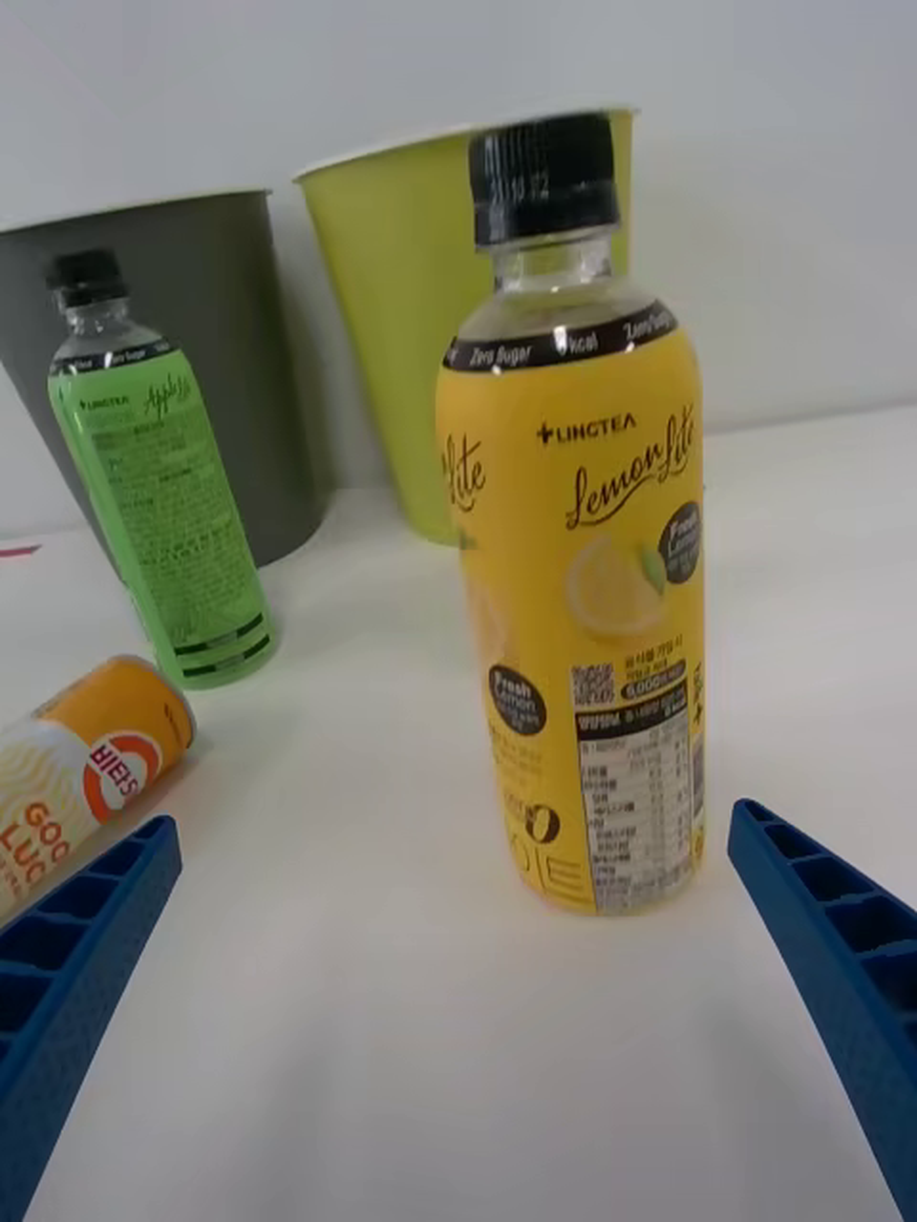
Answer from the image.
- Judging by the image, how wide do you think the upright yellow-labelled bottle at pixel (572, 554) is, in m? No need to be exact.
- 0.06 metres
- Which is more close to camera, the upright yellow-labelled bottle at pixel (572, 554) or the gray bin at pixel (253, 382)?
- the upright yellow-labelled bottle
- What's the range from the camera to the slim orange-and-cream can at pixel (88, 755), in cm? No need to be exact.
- 28 centimetres
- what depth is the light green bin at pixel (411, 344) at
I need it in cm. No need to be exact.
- 43 centimetres
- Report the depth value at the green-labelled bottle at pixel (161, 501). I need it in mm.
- 338 millimetres
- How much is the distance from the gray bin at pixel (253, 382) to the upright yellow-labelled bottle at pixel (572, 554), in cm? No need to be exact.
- 37 centimetres
